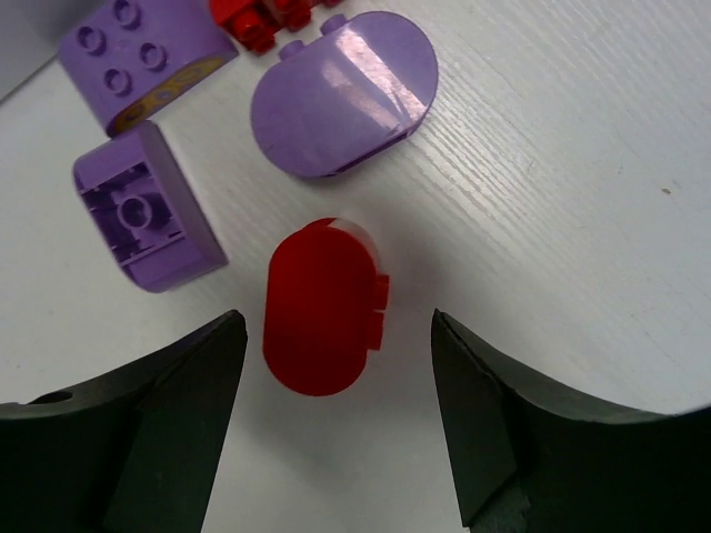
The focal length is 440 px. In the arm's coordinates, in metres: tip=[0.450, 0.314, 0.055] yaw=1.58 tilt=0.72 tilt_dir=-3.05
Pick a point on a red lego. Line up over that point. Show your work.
Red lego: at (327, 291)
Where the gripper would land: (338, 318)
Error right in the image ≈ -0.004 m
Error up in the image ≈ 0.010 m
Image right, in the arm's axes = (cos(yaw), sin(yaw)) = (cos(1.58), sin(1.58)) = (-0.009, 1.000)
Image up, in the arm's axes = (-sin(yaw), cos(yaw)) = (-1.000, -0.009)
Move = error right × image right + error up × image up = -0.004 × (-0.009, 1.000) + 0.010 × (-1.000, -0.009) = (-0.010, -0.004) m
Goal = tip + move = (0.450, 0.314) + (-0.010, -0.004) = (0.440, 0.310) m
Distance to move = √((-0.010)² + (-0.004)²) = 0.011 m
Lined up to begin with (within 0.02 m)? 0.011 < 0.02, so yes
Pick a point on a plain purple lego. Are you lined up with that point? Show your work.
Plain purple lego: at (131, 185)
Where the gripper would land: (338, 318)
Error right in the image ≈ -0.082 m
Error up in the image ≈ 0.047 m
Image right, in the arm's axes = (cos(yaw), sin(yaw)) = (cos(1.58), sin(1.58)) = (-0.009, 1.000)
Image up, in the arm's axes = (-sin(yaw), cos(yaw)) = (-1.000, -0.009)
Move = error right × image right + error up × image up = -0.082 × (-0.009, 1.000) + 0.047 × (-1.000, -0.009) = (-0.046, -0.082) m
Goal = tip + move = (0.450, 0.314) + (-0.046, -0.082) = (0.404, 0.232) m
Distance to move = √((-0.046)² + (-0.082)²) = 0.094 m
Lined up (within 0.02 m)? 0.094 ≥ 0.02, so no
